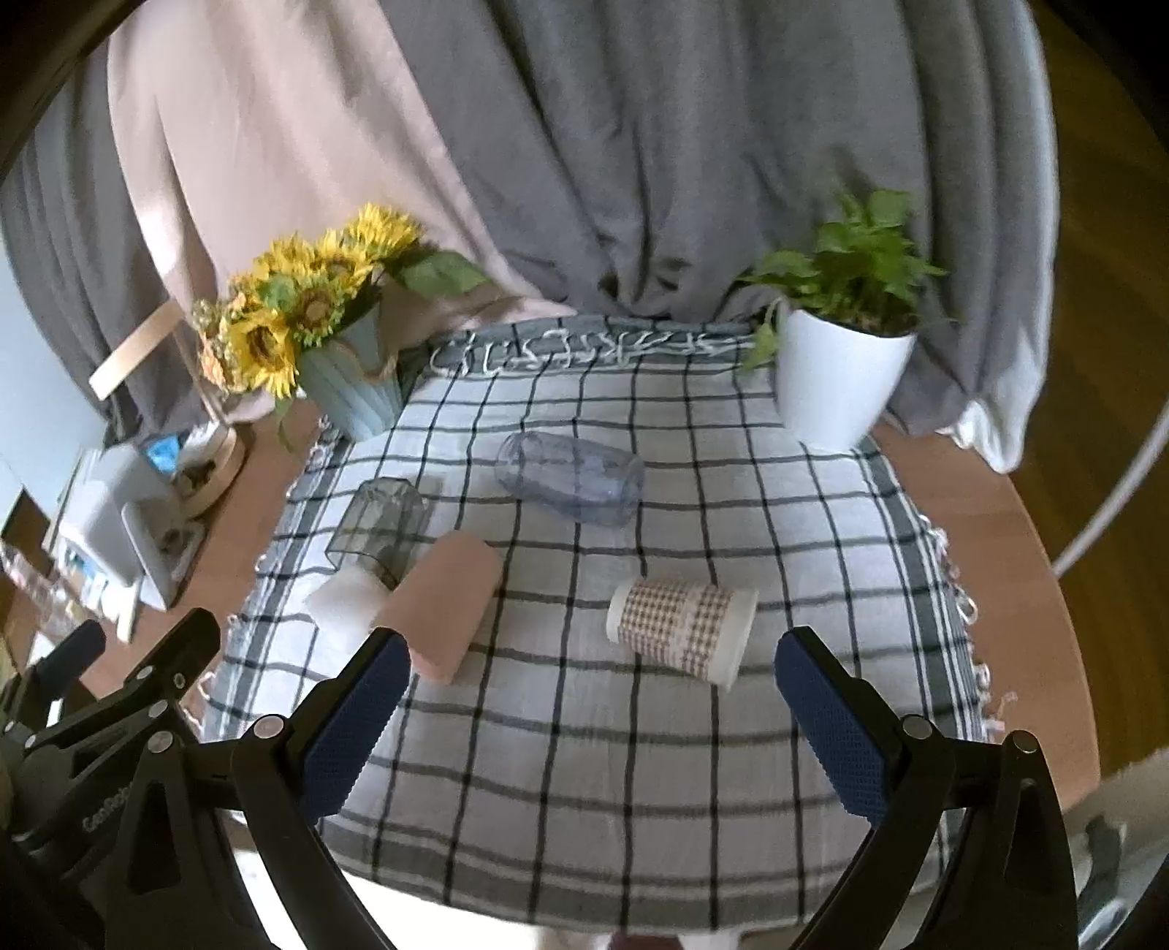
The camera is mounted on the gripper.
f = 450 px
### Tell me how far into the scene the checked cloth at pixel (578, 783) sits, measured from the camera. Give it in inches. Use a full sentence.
In this image, the depth of the checked cloth at pixel (578, 783) is roughly 10.2 inches.

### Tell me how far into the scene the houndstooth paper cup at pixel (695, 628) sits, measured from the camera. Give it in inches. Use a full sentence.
In this image, the depth of the houndstooth paper cup at pixel (695, 628) is roughly 10.4 inches.

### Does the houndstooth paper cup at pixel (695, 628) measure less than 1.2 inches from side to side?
No.

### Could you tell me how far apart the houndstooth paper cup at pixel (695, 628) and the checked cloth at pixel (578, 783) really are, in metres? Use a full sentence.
As the crow flies, the houndstooth paper cup at pixel (695, 628) to the checked cloth at pixel (578, 783) is 0.133 metres.

